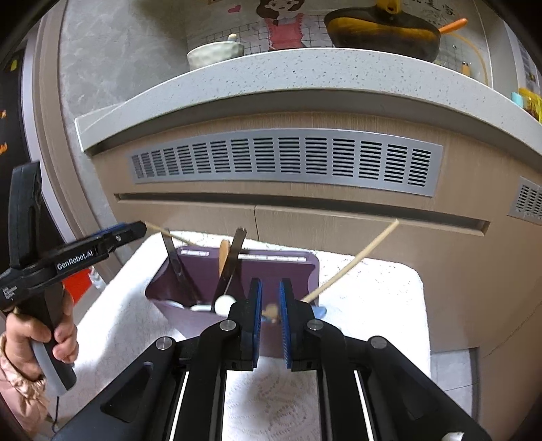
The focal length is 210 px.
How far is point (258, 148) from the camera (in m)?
0.290
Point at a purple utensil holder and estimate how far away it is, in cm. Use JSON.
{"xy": [278, 271], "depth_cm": 23.6}
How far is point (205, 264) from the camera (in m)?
0.251
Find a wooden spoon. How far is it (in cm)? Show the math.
Location: (224, 253)
Edges: (219, 274), (226, 239)
Size in pixels = √((226 − 219)² + (274 − 239)²) = 36 px
True size ≈ 4.1 cm
Depth = focal length × true size / size in pixels = 210 × 4.1 / 36 = 23.9 cm
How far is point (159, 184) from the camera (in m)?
0.393
